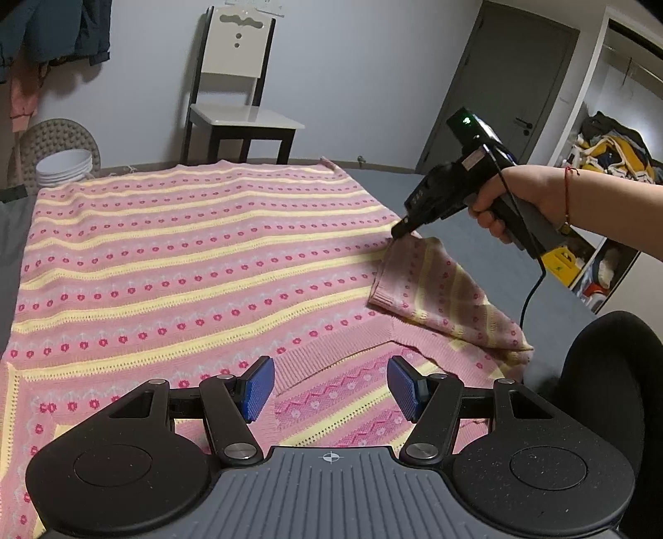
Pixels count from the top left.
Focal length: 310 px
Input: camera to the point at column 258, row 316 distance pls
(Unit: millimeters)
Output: 248 mm
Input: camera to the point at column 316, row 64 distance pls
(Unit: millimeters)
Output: 1457 mm
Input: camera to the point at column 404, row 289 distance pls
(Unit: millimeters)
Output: 328 mm
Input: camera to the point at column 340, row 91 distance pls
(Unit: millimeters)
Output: 1675 mm
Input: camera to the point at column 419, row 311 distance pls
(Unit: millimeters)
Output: 300 mm
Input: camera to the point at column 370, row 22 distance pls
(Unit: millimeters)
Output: 1406 mm
